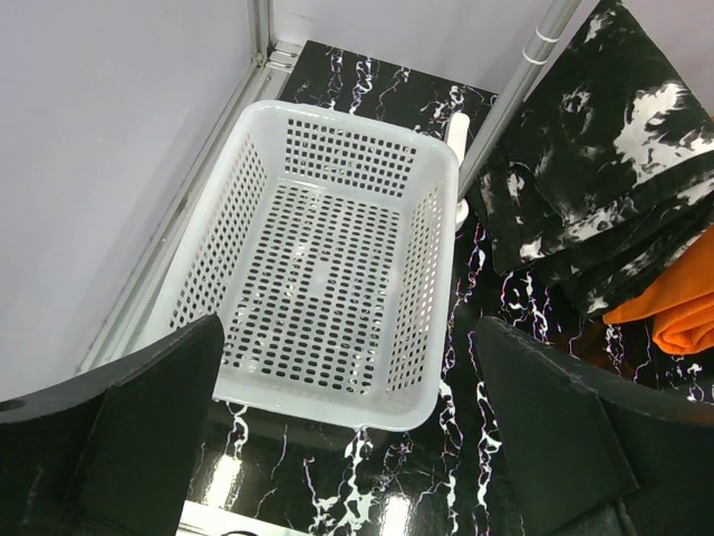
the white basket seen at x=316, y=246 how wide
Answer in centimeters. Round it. Close to 27 centimeters.
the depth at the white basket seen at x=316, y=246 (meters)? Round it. Estimated at 0.55 meters.
